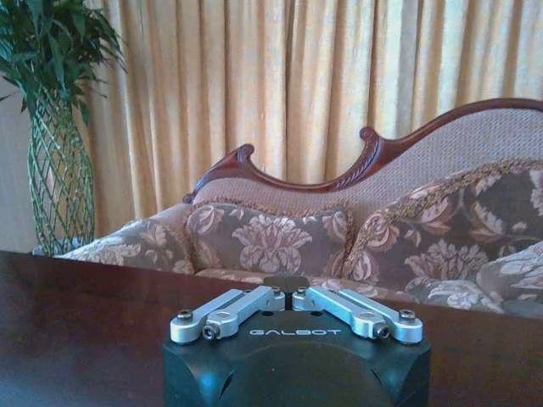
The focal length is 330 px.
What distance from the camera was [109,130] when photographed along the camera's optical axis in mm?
2361

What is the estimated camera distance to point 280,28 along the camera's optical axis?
6.214 ft

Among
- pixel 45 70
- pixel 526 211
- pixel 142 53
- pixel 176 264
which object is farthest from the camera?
pixel 142 53

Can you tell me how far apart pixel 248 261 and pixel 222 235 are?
0.150 m

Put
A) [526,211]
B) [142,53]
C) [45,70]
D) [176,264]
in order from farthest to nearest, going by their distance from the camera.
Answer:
[142,53]
[45,70]
[176,264]
[526,211]

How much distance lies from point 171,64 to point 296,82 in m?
0.825

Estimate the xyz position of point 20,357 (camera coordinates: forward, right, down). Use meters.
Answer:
(0.280, -0.210, 0.129)

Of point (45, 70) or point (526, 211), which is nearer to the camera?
point (526, 211)

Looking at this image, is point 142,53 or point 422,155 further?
point 142,53

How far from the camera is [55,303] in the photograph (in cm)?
36.0

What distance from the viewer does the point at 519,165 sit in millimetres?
1095

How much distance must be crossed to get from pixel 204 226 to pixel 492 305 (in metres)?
1.013

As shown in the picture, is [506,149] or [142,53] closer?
[506,149]

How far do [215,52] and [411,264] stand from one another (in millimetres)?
1676

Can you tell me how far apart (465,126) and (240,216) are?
3.184 ft

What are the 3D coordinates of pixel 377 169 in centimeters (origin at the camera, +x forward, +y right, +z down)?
(145.2, 48.2, -16.0)

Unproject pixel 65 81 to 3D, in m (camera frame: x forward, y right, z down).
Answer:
(1.545, -0.948, -0.582)

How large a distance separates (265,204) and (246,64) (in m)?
1.032

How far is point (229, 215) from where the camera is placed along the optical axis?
138.2 cm

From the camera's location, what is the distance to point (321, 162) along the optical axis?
202.7cm

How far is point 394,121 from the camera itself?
182.7cm

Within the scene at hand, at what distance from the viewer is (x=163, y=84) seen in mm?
2178

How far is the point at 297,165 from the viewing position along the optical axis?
6.904 feet
